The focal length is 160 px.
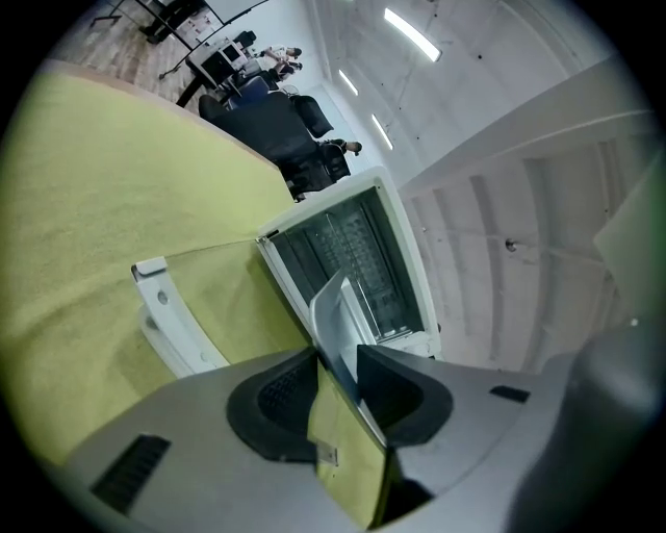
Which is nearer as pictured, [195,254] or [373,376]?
[373,376]

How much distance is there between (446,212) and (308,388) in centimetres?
479.4

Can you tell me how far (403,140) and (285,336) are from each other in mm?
5407

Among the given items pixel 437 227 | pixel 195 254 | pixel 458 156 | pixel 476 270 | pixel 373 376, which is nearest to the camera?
pixel 373 376

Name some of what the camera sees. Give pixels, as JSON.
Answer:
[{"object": "wire grid", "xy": [352, 255]}]

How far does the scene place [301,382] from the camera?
75 millimetres

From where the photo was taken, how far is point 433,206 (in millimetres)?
3899

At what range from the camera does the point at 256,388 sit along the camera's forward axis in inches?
1.90

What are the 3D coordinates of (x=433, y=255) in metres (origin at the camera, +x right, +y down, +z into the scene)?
(3.357, -0.464, 4.893)

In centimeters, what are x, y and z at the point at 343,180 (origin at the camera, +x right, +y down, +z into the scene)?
(1.4, -14.2, 23.3)

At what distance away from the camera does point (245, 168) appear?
13.59 inches

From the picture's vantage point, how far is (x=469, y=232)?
10.018 feet

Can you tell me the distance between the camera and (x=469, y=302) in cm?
385.4

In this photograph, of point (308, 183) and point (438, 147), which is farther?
point (438, 147)

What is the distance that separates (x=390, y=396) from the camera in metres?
0.064

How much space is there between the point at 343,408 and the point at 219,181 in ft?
1.951

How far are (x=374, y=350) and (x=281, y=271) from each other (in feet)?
0.790

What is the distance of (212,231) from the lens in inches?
7.82
